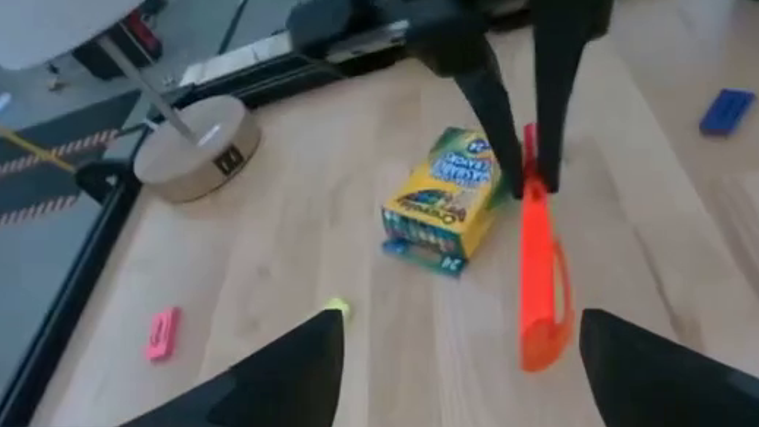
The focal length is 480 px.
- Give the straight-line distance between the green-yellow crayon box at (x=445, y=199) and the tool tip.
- 244 mm.
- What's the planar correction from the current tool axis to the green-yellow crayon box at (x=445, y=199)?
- Right 6 mm; down 28 mm.
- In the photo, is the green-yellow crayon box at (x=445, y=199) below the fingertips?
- No.
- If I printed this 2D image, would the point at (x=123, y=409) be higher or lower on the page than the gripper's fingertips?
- Lower.
